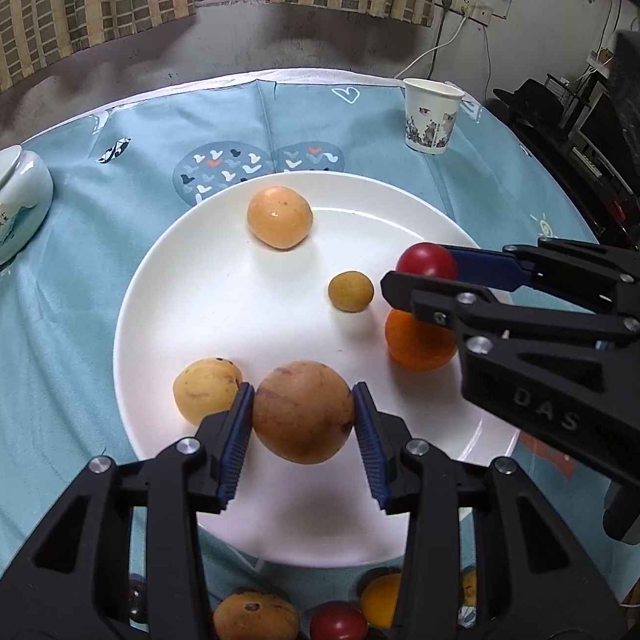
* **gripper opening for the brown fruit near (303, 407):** 3.7 centimeters
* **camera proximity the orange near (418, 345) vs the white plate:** The orange
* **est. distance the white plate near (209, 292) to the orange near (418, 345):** 13.1 centimeters
